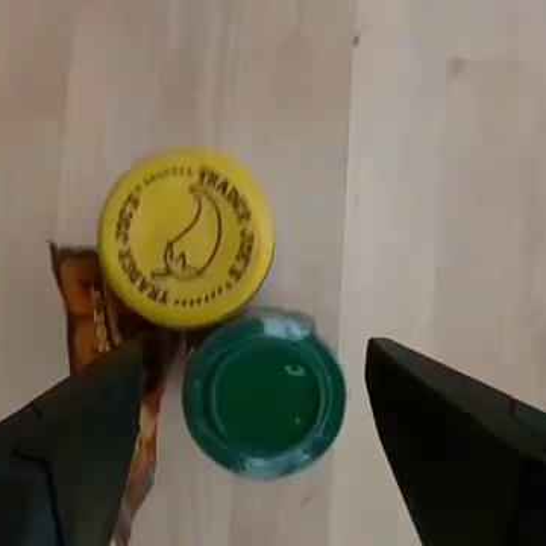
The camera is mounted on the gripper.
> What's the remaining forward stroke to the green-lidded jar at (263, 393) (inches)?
0.6 in.
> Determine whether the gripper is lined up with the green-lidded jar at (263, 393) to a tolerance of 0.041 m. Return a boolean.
True
